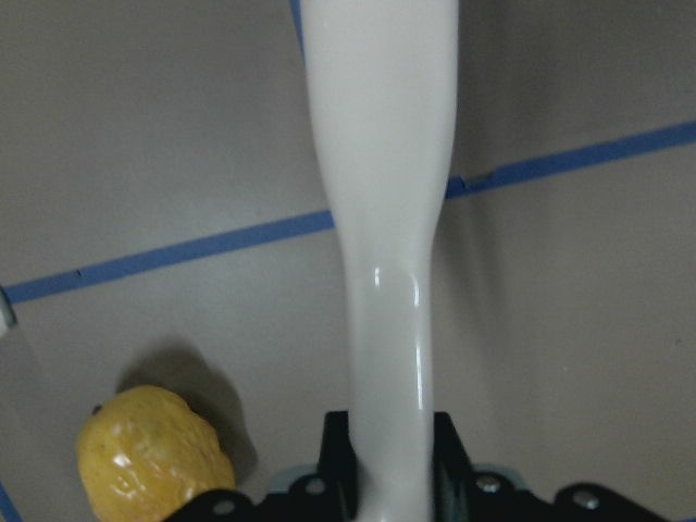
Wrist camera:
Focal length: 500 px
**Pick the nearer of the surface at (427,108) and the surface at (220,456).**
The surface at (427,108).

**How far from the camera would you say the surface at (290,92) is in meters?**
0.222m.

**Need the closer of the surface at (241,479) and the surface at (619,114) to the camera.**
The surface at (619,114).

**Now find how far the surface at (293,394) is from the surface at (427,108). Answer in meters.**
0.192m.

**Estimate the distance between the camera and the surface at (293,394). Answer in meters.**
0.270m.

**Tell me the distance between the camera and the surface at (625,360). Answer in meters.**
0.267m.

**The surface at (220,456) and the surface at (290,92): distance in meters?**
0.185m.

